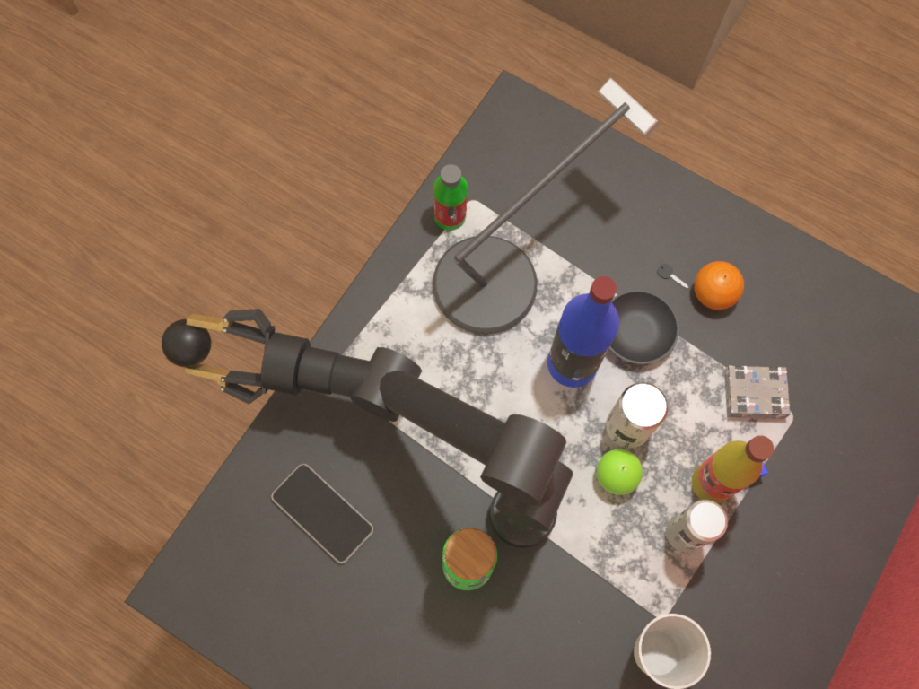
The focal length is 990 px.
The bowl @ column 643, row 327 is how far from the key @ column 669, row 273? about 10 centimetres
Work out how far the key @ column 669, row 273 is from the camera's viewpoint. about 152 centimetres
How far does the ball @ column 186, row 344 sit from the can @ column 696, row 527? about 71 centimetres
